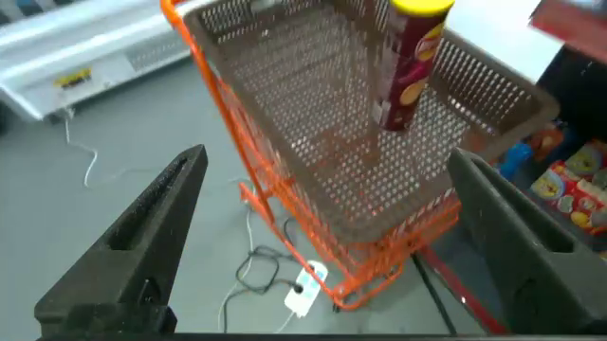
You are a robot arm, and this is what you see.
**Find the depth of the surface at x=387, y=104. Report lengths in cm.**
43.6

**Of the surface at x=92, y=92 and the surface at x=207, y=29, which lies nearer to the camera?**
surface at x=207, y=29

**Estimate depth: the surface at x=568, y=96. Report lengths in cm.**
71.4

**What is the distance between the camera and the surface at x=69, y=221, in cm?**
126.9

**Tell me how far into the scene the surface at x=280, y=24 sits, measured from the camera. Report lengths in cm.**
63.8

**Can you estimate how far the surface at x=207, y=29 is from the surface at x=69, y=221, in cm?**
113.4

